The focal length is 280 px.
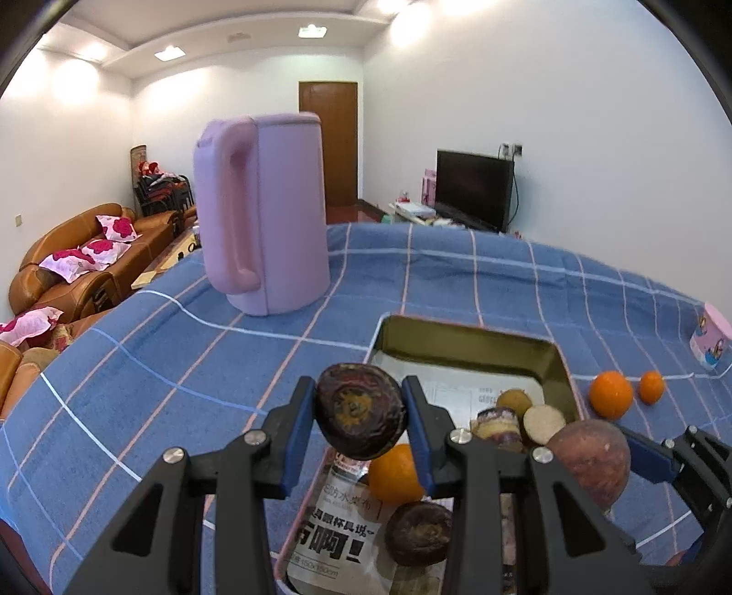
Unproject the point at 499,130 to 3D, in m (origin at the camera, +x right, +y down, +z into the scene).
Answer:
(0.901, -1.159, 1.330)

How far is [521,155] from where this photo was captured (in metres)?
1.242

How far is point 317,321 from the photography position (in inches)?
11.39

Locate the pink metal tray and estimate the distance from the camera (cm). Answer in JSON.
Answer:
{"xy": [560, 362], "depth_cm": 16.9}

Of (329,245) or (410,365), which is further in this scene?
(329,245)

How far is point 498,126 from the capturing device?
1.330m

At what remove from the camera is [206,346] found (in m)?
0.248

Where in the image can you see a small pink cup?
[710, 337]

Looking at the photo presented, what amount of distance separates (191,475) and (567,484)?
105mm

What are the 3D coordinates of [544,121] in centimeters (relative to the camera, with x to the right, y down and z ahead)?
(100.6, -103.7, 98.6)

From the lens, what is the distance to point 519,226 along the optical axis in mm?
1423

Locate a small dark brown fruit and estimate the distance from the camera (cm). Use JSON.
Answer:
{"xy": [359, 410], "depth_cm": 10.1}

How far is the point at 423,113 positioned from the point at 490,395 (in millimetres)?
2722

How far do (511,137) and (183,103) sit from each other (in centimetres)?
408.1

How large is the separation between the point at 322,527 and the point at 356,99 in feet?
15.111

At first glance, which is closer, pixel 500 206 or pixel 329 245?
pixel 329 245

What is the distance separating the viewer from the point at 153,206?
2.717m

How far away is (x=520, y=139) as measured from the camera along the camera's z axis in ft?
3.933

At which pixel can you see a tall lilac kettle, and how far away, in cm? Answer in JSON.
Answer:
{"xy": [263, 215], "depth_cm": 24.4}

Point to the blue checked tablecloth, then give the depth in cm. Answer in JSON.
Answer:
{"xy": [183, 357], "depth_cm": 23.0}

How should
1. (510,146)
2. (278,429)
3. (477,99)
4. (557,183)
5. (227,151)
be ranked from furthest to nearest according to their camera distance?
(477,99) > (510,146) > (557,183) > (227,151) > (278,429)

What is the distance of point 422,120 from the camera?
211.2 cm
